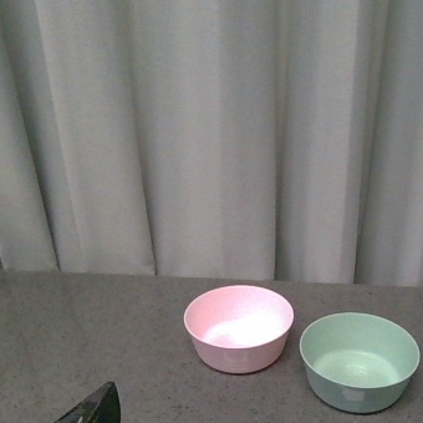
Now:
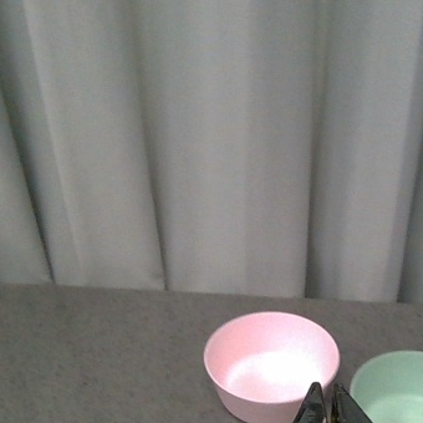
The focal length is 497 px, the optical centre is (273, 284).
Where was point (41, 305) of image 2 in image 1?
[49, 287]
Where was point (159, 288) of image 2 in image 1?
[150, 273]
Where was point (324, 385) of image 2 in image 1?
[279, 336]
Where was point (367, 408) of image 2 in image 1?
[317, 358]
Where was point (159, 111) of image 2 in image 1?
[150, 122]
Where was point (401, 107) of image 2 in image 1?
[345, 117]
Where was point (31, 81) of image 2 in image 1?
[45, 98]
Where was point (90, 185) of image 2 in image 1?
[92, 184]
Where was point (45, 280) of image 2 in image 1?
[52, 267]
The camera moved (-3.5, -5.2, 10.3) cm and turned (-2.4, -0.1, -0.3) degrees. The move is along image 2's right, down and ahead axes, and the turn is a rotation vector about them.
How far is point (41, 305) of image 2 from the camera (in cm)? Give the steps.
Match in image 1: (49, 287)
Lens distortion: small
Corrected for the turn = (49, 287) rotated by (2.4, 0.1, 0.3) degrees = (50, 265)
Parallax in y = 265 - 305 = -40 px
Pixels from centre = 265 - 284 = -19 px
Depth = (focal length * move down - pixels from centre * move ahead) / parallax = (497 * (-5.2) - (-19) * 10.3) / (-40) = (-2584.4 - (-195.7)) / (-40) = -2388.7 / (-40) = 59.7 cm
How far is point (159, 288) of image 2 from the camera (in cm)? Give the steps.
Match in image 1: (150, 273)
Lens distortion: small
Corrected for the turn = (150, 273) rotated by (2.4, 0.1, 0.3) degrees = (151, 252)
Parallax in y = 252 - 288 = -36 px
Pixels from centre = 252 - 284 = -32 px
Depth = (focal length * move down - pixels from centre * move ahead) / parallax = (497 * (-5.2) - (-32) * 10.3) / (-36) = (-2584.4 - (-329.6)) / (-36) = -2254.8 / (-36) = 62.6 cm
